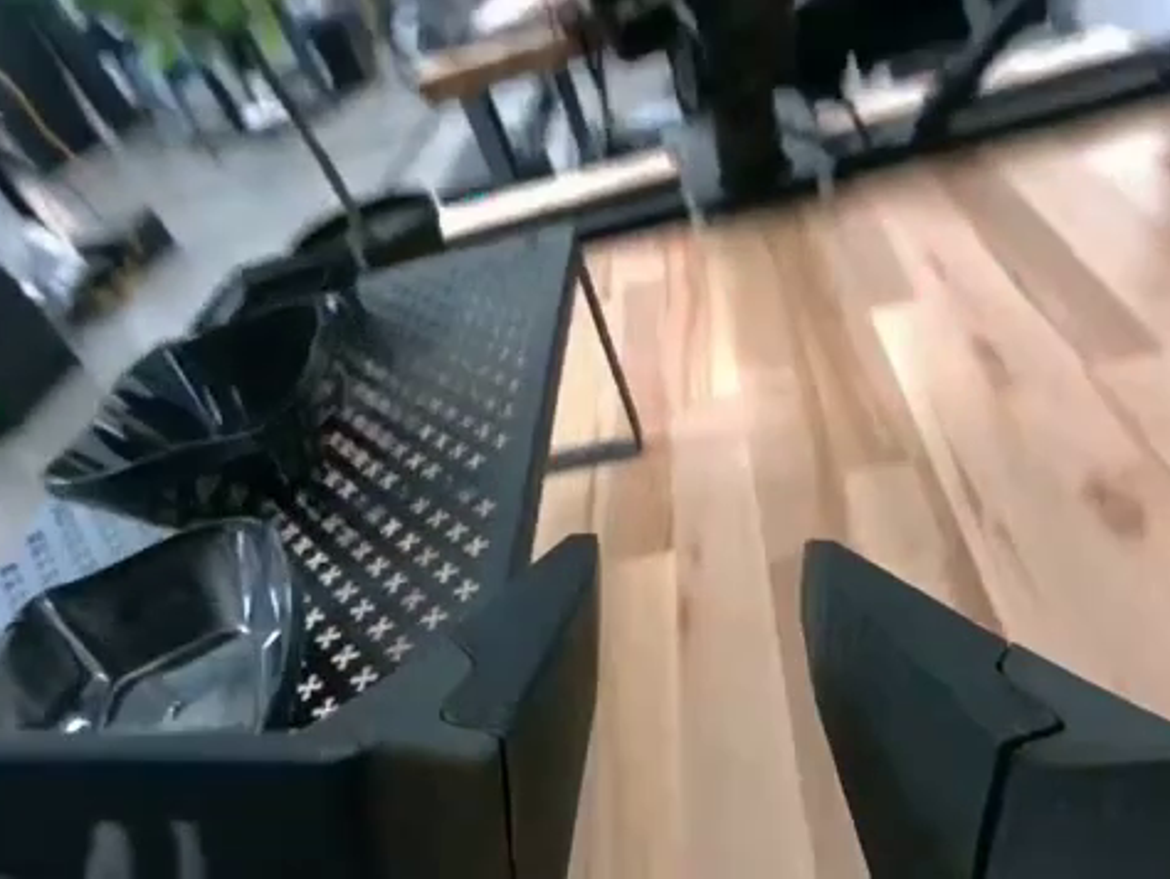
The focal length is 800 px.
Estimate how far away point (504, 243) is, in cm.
39.6
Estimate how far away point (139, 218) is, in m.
3.785
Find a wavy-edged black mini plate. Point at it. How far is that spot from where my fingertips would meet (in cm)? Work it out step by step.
Where the fingertips would meet: pixel (716, 581), depth ~ 11.0 cm
Wavy-edged black mini plate: pixel (156, 645), depth ~ 22.2 cm
Ahead = object depth - fingertip depth = 22.2 - 11.0 = 11.2 cm
Right of the fingertips ~ -14.6 cm
Down from the fingertips ~ 3.8 cm
Straight-line distance = sqrt(ahead**2 + right**2 + down**2) = sqrt(11.2**2 + (-14.6)**2 + 3.8**2) = 18.8 cm
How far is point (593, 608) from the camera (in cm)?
9.4
